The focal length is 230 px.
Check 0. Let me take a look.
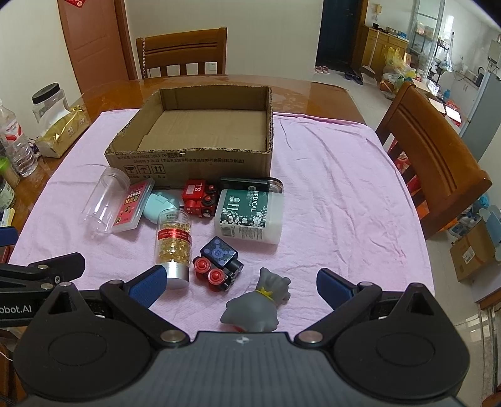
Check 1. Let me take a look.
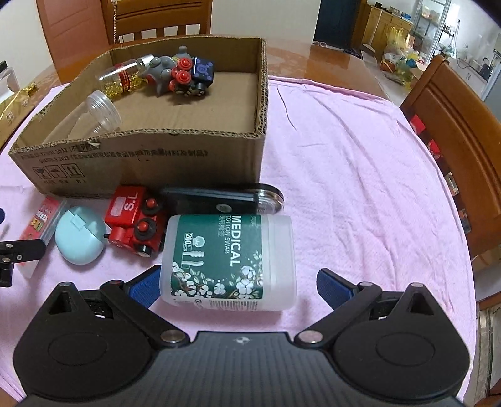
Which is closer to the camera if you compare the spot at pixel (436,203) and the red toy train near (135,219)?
The red toy train near (135,219)

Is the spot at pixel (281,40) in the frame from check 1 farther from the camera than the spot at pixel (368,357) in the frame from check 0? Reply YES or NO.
YES

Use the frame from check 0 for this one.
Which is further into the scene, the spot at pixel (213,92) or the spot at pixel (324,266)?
The spot at pixel (213,92)

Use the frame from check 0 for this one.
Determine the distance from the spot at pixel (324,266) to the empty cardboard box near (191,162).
22.6 centimeters

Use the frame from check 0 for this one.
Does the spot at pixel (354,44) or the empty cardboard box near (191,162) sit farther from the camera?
The spot at pixel (354,44)

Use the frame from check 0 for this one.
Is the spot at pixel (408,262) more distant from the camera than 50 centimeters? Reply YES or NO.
NO

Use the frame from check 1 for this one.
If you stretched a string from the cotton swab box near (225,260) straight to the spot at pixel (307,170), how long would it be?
13.8 centimeters

